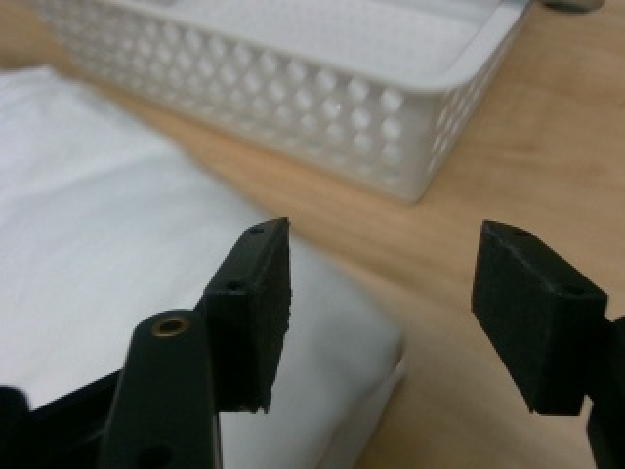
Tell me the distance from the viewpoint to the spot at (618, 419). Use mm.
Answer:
60 mm.
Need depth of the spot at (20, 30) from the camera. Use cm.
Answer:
Roughly 37.0 cm.
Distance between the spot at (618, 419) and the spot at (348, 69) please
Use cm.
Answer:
Roughly 14.4 cm in a straight line.
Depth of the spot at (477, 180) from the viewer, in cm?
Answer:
It's about 22.2 cm away.
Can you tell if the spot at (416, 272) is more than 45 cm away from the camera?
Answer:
No
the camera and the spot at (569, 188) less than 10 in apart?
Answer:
Yes
